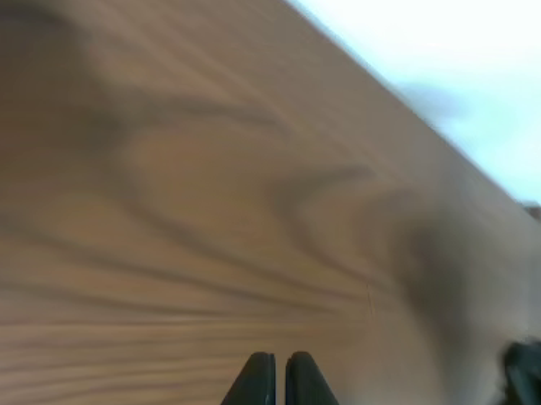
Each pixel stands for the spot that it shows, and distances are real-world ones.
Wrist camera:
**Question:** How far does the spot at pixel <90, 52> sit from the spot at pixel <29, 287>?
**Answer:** ~8.1 centimeters

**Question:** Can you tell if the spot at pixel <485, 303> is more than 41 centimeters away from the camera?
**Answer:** Yes

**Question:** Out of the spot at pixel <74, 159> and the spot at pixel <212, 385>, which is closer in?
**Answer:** That's the spot at pixel <74, 159>.

